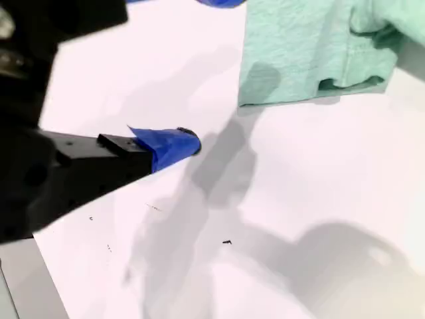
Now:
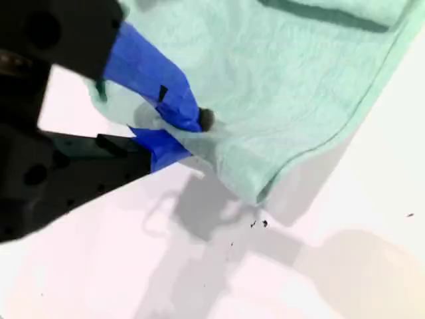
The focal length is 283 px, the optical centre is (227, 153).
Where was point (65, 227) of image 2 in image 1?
[233, 238]
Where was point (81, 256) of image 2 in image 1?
[257, 302]
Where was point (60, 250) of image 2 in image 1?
[211, 268]
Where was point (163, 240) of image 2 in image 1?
out of view
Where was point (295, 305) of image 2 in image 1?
out of view
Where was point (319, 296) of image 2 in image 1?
out of view
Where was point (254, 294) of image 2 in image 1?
out of view
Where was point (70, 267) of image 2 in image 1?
[226, 307]
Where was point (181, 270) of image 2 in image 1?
out of view
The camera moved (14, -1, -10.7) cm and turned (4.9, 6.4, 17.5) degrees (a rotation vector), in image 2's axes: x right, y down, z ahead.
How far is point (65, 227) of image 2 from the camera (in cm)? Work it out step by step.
Same point in image 1: (233, 238)
Lens distortion: too large to triangulate
Depth by eye ≈ 24.8 cm
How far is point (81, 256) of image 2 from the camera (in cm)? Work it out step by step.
Same point in image 1: (257, 302)
Lens distortion: too large to triangulate
Depth by eye ≈ 23.5 cm
